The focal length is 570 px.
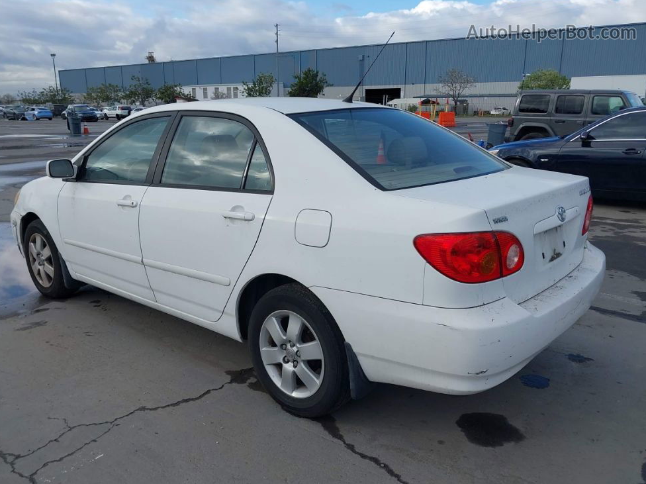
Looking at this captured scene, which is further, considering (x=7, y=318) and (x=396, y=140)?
(x=7, y=318)

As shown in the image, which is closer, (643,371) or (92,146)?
(643,371)

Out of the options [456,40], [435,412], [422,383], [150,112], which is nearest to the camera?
[422,383]

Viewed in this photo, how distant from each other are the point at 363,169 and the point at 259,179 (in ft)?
1.98

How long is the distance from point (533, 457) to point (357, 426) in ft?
2.88

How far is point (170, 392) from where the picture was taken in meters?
3.38

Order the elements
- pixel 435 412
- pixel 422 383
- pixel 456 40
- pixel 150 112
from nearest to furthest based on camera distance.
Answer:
pixel 422 383, pixel 435 412, pixel 150 112, pixel 456 40

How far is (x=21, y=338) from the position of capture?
13.8 ft

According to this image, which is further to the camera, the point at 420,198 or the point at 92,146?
the point at 92,146

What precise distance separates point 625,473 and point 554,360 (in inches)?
46.9

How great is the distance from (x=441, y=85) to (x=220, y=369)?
71380 millimetres

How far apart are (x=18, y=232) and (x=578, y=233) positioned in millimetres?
4544

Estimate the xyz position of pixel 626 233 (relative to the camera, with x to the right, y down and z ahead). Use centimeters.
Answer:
(387, -11, 730)

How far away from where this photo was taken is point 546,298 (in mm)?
2847

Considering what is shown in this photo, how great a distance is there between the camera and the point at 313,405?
9.75ft

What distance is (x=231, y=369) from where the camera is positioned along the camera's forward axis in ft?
12.1

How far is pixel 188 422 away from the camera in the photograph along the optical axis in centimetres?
307

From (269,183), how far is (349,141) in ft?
1.69

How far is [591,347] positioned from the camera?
12.9 ft

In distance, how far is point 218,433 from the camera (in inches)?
116

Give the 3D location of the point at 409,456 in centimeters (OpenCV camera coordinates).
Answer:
(42, 104, 276)

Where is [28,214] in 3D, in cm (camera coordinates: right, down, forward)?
(-254, -23, 493)

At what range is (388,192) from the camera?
2.75 meters
